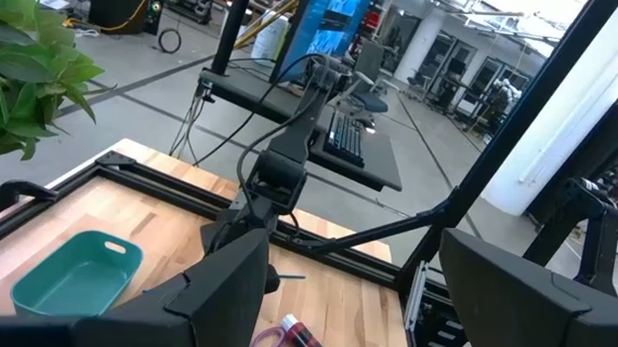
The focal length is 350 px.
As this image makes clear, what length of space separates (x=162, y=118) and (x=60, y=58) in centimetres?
286.5

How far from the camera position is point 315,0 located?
1.006 m

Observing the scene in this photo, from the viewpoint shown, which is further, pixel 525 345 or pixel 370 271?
pixel 370 271

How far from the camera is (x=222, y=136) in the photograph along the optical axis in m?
2.951

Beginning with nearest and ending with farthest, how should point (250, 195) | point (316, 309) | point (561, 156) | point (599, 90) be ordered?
point (250, 195) < point (316, 309) < point (599, 90) < point (561, 156)

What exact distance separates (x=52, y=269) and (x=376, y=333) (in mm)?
558

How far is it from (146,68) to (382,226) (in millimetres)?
3644

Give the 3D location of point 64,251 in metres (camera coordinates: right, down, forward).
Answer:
(-0.356, 0.114, 0.520)

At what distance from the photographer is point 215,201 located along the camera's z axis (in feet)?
2.688

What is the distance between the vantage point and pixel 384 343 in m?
0.671

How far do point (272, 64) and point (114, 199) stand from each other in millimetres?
890

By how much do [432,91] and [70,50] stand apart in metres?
5.406

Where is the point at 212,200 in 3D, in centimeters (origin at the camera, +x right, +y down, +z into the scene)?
(-22.2, 6.3, 81.9)

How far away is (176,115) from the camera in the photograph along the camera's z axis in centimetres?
308.1

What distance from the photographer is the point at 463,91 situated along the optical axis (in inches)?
196.78

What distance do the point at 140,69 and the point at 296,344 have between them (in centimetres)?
371.9

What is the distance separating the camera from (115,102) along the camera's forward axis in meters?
2.863

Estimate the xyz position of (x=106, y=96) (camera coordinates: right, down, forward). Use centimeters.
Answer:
(-161.9, -61.5, 287.6)

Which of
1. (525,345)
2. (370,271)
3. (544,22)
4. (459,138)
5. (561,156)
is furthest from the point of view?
(459,138)

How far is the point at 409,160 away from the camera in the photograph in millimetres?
4289

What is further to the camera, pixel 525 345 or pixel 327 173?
pixel 327 173

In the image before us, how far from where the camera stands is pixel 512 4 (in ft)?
14.390
